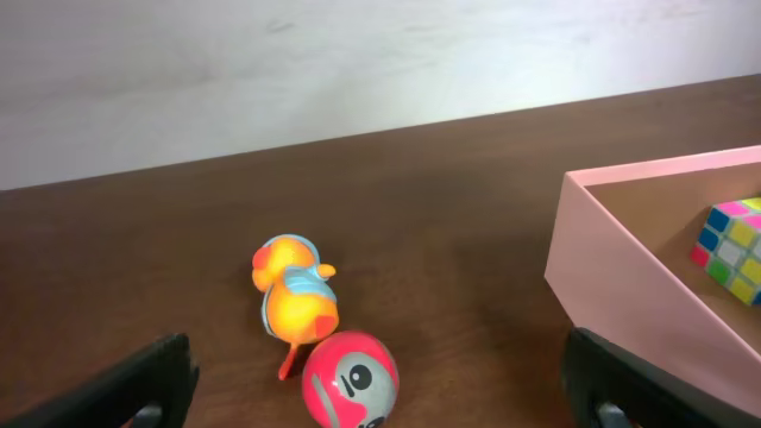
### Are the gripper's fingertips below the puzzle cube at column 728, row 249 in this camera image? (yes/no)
yes

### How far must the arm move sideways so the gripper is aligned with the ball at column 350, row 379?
left by 17 millimetres

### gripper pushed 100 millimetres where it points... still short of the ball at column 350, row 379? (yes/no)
no

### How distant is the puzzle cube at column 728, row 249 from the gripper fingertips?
approx. 323 millimetres

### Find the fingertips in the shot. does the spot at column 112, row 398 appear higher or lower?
lower

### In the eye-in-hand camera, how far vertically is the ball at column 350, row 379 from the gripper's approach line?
down by 104 millimetres

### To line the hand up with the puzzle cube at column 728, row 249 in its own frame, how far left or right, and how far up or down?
right by 260 millimetres, then down by 77 millimetres

